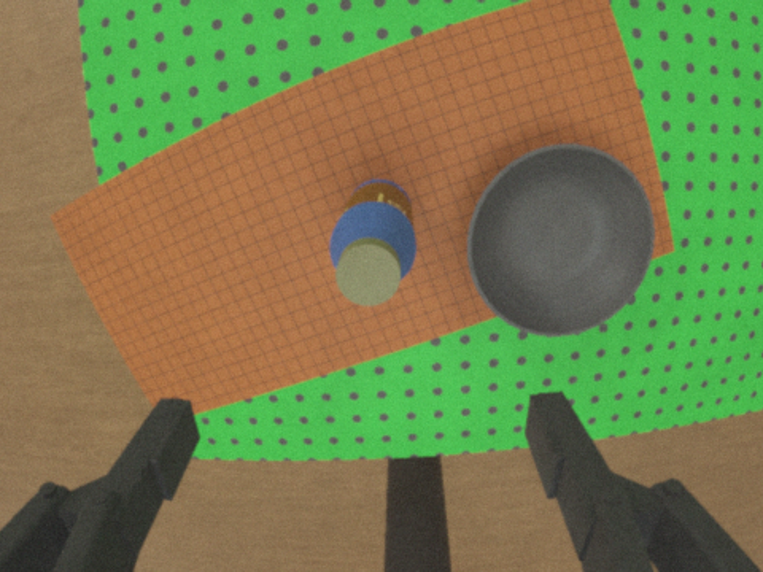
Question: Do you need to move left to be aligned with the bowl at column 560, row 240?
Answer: no

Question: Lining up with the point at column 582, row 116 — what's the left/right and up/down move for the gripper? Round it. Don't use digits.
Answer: right six inches, then up three inches

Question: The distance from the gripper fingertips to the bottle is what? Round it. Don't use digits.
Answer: four inches

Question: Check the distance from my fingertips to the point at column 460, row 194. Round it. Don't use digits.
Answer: ten inches

